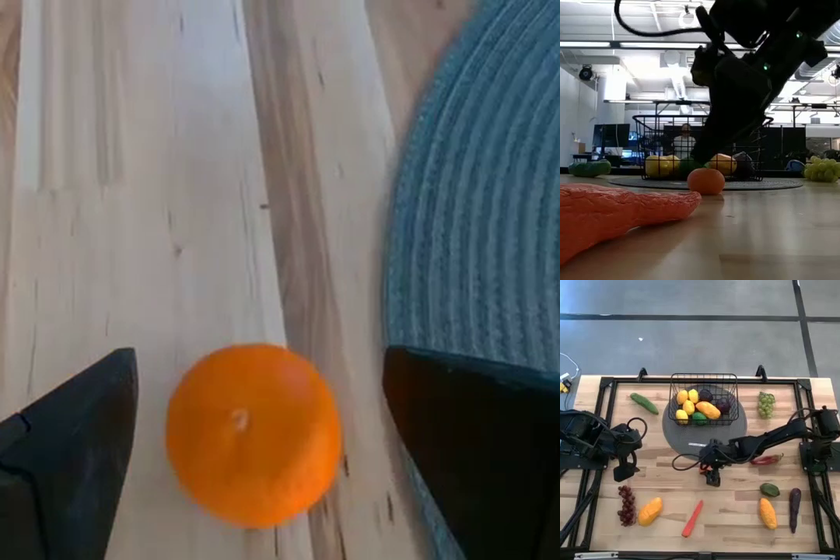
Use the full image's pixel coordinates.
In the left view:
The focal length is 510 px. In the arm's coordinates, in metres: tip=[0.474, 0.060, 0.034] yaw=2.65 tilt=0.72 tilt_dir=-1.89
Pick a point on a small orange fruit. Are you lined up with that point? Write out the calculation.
Small orange fruit: at (253, 433)
Where the gripper would land if lowered vertically: (269, 375)
Offset right in the image ≈ -0.004 m
Offset up in the image ≈ -0.014 m
Image right, in the arm's axes = (cos(yaw), sin(yaw)) = (cos(2.65), sin(2.65)) = (-0.882, 0.472)
Image up, in the arm's axes = (-sin(yaw), cos(yaw)) = (-0.472, -0.882)
Move = offset right · image right + offset up · image up = -0.004 · (-0.882, 0.472) + (-0.014) · (-0.472, -0.882) = (0.010, 0.010) m
Goal = tip + move = (0.474, 0.060) + (0.010, 0.010) = (0.484, 0.070) m
Length of the move = √(0.010² + 0.010²) = 0.014 m
Lined up (within 0.02 m)? 0.014 < 0.02, so yes
